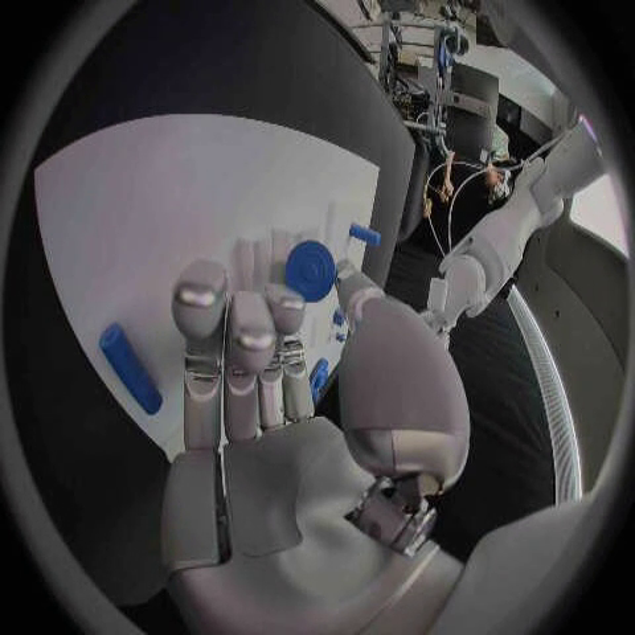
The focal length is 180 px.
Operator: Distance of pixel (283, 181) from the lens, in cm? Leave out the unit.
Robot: 12.9
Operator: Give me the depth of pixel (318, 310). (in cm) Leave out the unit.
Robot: 25.3
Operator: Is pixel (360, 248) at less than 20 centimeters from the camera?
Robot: no
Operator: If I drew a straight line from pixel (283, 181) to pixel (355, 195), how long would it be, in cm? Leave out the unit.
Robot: 14.2
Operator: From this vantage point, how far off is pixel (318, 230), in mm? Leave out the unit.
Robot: 190
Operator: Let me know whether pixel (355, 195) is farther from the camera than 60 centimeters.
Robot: no
